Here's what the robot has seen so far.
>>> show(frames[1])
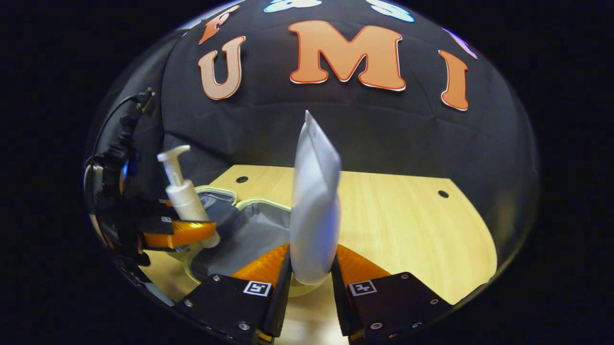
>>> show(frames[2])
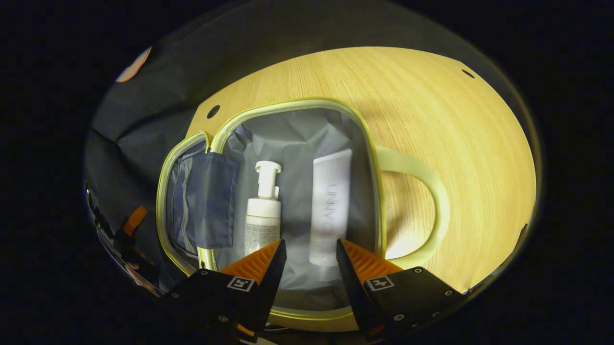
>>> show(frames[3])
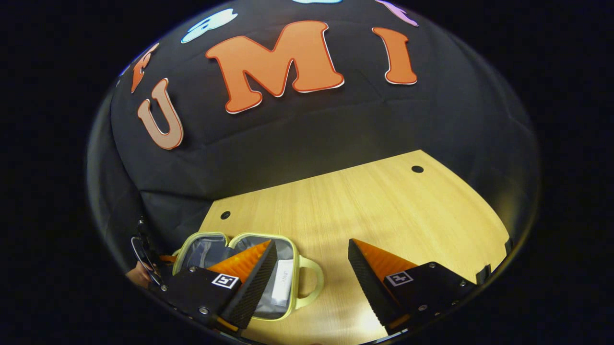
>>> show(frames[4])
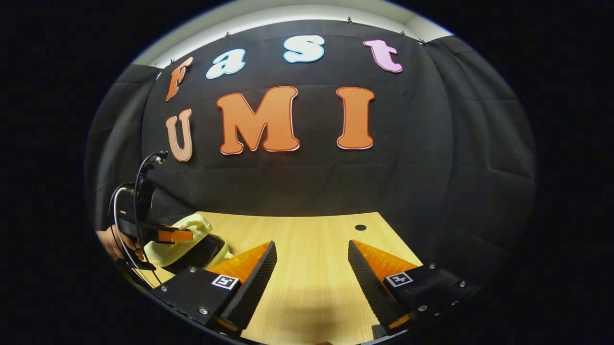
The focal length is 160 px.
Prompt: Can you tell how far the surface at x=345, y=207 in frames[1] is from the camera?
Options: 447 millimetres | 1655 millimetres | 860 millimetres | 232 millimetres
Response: 447 millimetres

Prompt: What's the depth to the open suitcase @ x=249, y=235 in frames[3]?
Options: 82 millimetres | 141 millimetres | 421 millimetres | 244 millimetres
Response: 421 millimetres

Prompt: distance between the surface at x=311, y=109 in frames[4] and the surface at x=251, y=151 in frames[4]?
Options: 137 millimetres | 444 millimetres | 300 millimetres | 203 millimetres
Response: 300 millimetres

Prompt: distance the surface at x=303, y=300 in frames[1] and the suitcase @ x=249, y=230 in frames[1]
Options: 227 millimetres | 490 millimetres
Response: 227 millimetres

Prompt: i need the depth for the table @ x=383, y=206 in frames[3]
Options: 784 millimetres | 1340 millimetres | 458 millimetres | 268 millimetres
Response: 458 millimetres

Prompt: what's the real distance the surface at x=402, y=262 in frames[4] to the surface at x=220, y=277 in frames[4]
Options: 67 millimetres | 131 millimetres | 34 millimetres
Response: 131 millimetres

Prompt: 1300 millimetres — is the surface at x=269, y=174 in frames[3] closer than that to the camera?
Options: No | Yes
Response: Yes

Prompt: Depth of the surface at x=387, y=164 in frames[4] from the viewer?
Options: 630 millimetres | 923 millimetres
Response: 630 millimetres

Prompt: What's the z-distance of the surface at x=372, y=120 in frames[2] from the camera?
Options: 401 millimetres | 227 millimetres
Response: 227 millimetres

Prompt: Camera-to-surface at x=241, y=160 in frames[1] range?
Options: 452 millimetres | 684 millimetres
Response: 684 millimetres

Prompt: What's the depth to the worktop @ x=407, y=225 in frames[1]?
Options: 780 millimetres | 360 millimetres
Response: 360 millimetres

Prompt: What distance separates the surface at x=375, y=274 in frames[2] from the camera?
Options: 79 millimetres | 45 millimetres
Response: 79 millimetres

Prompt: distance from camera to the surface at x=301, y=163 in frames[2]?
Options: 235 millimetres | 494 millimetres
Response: 235 millimetres

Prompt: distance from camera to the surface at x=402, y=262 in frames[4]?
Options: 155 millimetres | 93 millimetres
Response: 93 millimetres

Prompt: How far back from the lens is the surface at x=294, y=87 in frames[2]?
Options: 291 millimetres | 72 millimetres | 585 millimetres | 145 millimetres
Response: 291 millimetres

